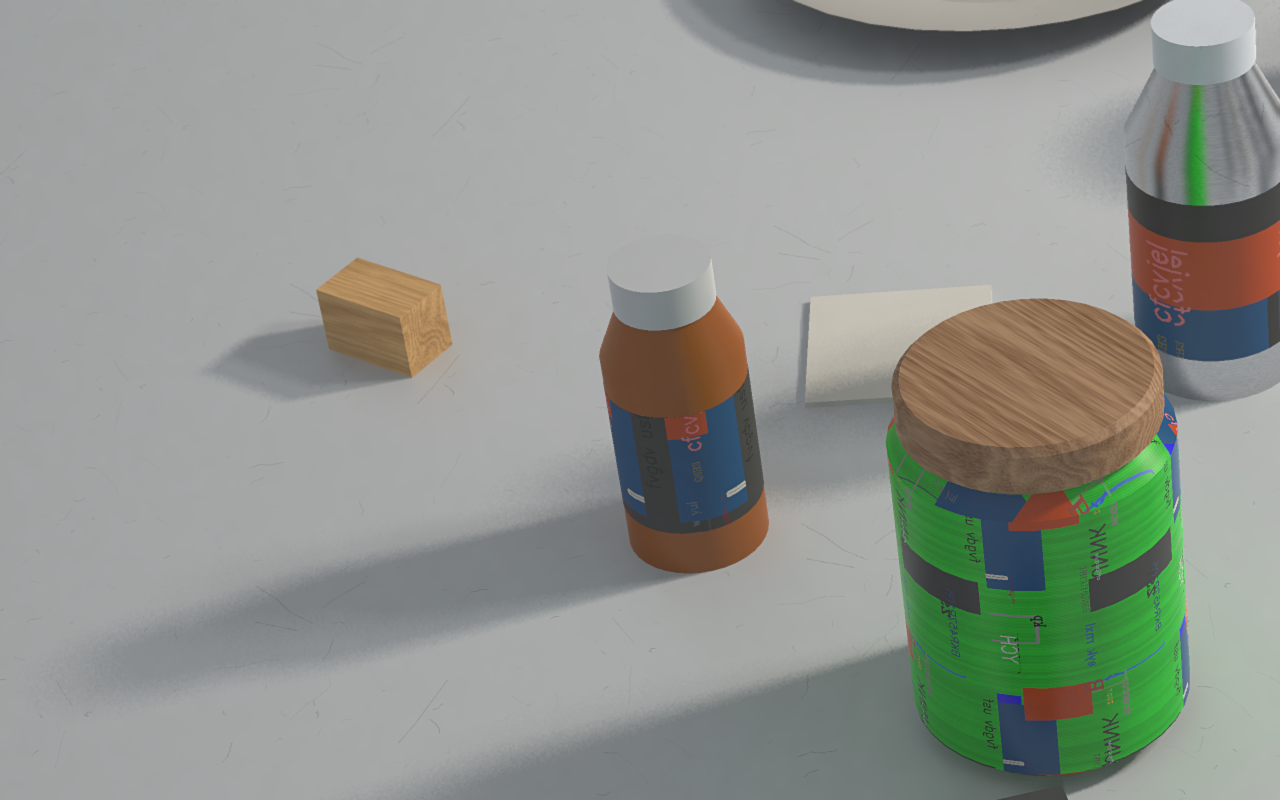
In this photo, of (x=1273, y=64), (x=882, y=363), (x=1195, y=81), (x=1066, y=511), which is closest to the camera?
(x=1066, y=511)

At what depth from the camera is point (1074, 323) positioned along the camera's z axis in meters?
0.926

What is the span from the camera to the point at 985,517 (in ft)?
2.938

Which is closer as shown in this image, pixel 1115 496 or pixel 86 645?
pixel 1115 496

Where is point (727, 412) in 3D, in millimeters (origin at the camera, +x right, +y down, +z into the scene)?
(25, 4, 1014)

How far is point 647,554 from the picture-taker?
3.429 feet

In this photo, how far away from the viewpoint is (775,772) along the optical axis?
965mm

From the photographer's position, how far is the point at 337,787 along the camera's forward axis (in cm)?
98.4

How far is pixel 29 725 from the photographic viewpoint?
3.359 feet

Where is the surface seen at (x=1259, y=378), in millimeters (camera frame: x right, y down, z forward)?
(189, -7, 1074)

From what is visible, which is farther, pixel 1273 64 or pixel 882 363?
pixel 1273 64

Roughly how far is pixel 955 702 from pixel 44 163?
1.600ft

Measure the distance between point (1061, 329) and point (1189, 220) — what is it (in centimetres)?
13.2

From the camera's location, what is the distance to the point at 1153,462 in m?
0.903

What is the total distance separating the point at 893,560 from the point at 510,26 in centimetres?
36.7

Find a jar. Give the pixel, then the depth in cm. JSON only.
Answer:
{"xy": [1040, 536], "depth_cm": 89.5}

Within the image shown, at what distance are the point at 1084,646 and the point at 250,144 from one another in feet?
1.543

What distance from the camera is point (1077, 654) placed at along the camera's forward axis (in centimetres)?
91.8
